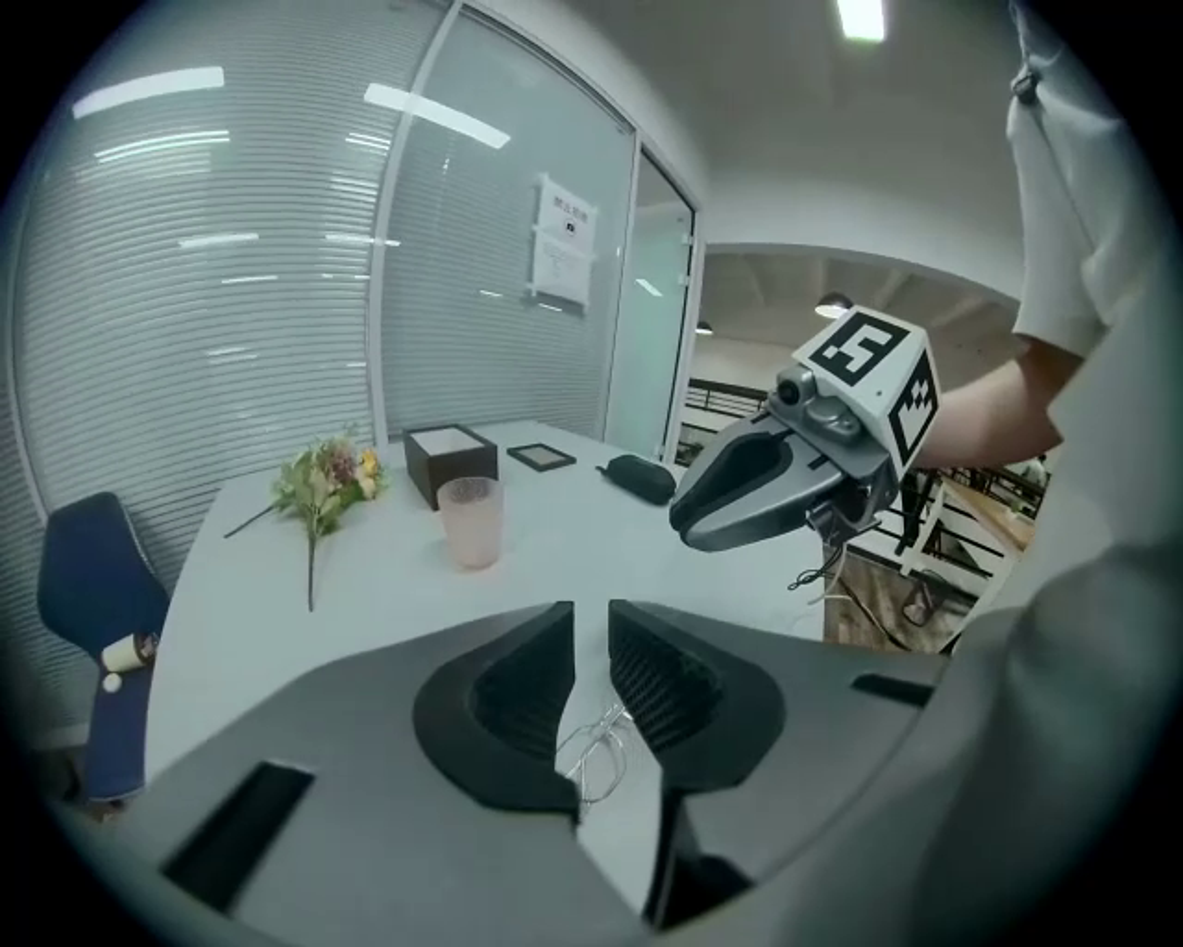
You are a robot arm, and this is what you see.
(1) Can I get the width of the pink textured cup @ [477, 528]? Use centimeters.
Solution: 6 cm
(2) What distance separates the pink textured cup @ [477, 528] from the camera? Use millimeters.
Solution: 296 mm
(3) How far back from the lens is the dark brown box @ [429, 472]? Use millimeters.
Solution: 403 mm
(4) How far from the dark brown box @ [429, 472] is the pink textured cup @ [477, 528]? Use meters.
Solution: 0.18 m
